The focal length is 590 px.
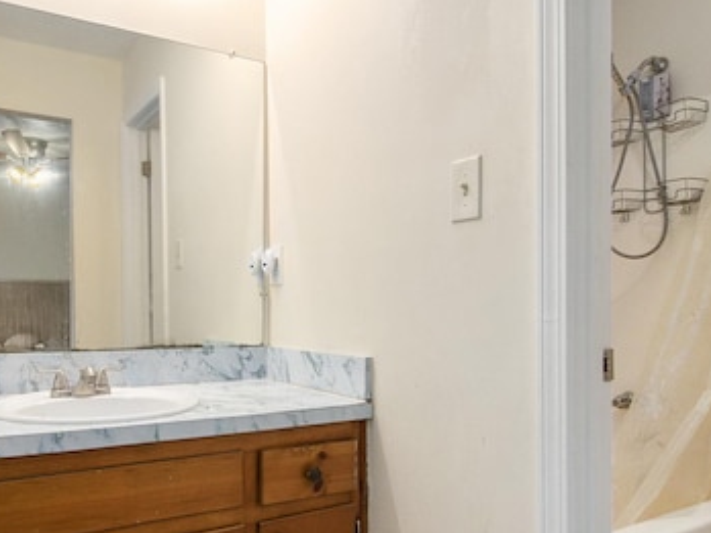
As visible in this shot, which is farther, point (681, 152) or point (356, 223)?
point (681, 152)

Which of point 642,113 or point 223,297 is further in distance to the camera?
point 642,113

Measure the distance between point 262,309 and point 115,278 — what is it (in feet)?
1.52

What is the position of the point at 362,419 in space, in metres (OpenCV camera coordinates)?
(0.01, 0.39, 1.47)

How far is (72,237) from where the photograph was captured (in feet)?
5.37

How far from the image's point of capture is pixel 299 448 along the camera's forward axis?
1354 mm

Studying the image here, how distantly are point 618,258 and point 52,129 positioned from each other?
6.79 feet

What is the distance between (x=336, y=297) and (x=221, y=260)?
478mm

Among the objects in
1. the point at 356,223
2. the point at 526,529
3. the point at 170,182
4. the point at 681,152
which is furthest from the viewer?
the point at 681,152

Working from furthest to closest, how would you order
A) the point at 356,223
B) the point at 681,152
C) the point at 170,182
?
the point at 681,152, the point at 170,182, the point at 356,223

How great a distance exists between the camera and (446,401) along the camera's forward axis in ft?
4.16

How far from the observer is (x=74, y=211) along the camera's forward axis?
165 cm

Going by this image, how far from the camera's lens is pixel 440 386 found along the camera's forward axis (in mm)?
1283

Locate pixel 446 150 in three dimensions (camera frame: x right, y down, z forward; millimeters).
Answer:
(186, -241, 1317)

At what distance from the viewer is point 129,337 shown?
168cm

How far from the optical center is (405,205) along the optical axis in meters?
1.41

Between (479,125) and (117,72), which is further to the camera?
(117,72)

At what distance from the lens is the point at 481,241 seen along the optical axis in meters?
1.22

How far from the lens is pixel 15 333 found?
151 cm

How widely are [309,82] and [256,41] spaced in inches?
14.0

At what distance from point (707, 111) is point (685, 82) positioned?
0.55ft

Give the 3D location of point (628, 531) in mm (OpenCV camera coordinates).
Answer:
(793, 785, 1733)

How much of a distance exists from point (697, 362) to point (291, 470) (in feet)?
4.86
